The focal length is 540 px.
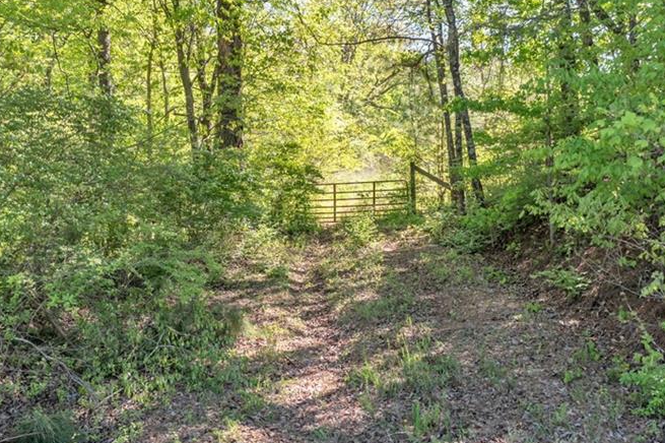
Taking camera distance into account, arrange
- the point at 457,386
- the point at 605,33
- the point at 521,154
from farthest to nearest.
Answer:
the point at 521,154
the point at 605,33
the point at 457,386

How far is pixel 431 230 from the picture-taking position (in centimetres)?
1304

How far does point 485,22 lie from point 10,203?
24.7 feet

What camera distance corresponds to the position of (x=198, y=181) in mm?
8071

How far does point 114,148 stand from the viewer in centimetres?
629

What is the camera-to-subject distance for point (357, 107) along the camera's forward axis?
15245 millimetres

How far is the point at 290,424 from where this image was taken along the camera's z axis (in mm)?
5435

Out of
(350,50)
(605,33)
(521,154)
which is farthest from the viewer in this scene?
(350,50)

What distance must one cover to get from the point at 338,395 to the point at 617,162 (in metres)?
3.64

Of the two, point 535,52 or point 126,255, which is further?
point 535,52

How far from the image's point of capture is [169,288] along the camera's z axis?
7027mm

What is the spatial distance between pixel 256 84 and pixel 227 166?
13.6 feet

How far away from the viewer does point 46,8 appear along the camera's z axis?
7.43 meters

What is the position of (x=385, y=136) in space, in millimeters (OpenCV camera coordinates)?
(1501, -2404, 15219)

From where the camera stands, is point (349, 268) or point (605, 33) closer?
point (605, 33)

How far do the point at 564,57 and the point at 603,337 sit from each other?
364 cm

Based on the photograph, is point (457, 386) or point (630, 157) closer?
point (630, 157)

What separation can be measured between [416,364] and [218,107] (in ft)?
21.4

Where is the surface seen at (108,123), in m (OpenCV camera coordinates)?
(-2.57, -1.13, 6.33)

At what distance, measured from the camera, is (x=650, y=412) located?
491 cm

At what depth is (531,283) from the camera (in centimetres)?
881

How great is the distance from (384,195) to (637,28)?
1151 centimetres

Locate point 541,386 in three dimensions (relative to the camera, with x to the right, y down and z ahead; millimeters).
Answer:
(2183, 1713, 5644)
